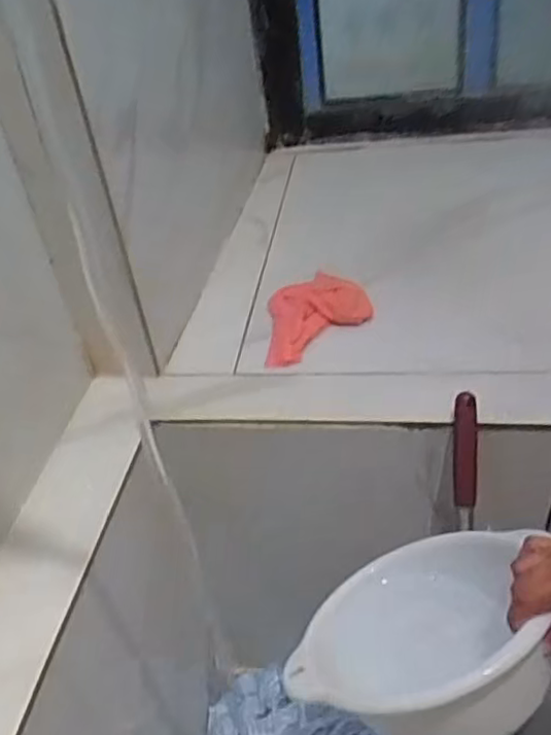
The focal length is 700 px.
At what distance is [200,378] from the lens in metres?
0.74

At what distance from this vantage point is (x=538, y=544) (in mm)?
517

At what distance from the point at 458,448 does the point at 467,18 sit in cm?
71.2

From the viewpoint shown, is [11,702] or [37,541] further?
[37,541]

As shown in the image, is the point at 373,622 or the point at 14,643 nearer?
the point at 14,643

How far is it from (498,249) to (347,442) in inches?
15.42

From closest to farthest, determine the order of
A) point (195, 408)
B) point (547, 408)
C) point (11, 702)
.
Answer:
1. point (11, 702)
2. point (547, 408)
3. point (195, 408)

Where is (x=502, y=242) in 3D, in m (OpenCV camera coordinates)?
(0.291, -0.161, 0.910)

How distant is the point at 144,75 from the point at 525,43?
0.68m

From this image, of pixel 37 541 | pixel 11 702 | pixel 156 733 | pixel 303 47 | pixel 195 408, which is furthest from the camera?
pixel 303 47

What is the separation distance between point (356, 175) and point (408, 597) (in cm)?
73.1

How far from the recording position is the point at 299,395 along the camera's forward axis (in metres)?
0.70

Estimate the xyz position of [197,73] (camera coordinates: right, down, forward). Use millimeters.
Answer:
(-151, -565, 1352)

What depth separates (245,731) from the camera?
79.2 cm

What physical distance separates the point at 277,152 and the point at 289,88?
0.987 ft

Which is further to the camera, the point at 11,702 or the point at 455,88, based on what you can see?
the point at 455,88

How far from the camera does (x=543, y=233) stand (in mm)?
896

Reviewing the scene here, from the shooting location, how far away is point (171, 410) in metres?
0.71

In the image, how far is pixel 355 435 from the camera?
667 mm

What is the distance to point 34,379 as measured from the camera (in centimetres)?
62.3

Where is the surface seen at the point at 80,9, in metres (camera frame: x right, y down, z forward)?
(-0.312, -0.573, 1.123)

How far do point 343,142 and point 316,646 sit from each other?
83.9cm

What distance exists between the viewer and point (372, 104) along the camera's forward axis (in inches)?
44.79
